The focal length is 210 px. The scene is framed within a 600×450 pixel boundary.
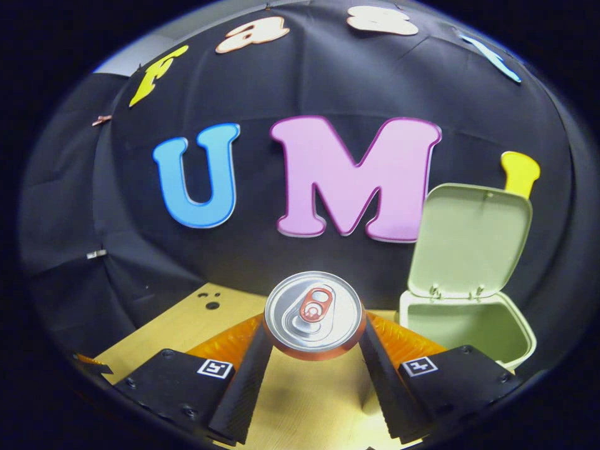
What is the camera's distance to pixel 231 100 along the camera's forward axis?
1.219ft

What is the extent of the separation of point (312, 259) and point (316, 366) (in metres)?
0.318

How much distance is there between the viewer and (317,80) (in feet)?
1.039

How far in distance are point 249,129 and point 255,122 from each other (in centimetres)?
2.4

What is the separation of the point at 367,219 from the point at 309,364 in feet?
1.379

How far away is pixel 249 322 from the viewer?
121mm

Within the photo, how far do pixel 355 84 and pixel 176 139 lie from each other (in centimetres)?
46.8

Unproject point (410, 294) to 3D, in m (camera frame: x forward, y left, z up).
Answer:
(0.256, -0.168, -0.119)

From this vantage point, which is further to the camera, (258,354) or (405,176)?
(405,176)

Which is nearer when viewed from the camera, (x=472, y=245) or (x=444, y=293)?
(x=472, y=245)

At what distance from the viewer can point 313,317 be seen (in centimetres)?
10.0

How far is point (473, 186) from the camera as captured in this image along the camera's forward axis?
0.586 ft

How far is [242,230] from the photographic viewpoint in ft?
1.703

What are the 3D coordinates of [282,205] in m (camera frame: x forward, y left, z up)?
(0.456, 0.039, 0.051)

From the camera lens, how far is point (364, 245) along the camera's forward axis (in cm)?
44.5

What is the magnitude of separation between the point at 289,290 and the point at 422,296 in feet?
0.785

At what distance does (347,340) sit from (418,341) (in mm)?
42

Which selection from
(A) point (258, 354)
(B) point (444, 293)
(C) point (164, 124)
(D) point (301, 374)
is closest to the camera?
(A) point (258, 354)

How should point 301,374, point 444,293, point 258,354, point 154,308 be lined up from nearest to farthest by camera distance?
point 258,354 → point 444,293 → point 301,374 → point 154,308

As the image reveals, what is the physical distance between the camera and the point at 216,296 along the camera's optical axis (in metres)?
0.697

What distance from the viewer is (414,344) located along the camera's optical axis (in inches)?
3.02

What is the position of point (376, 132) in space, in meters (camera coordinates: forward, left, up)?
(0.334, -0.145, 0.206)

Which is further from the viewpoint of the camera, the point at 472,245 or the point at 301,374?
the point at 301,374
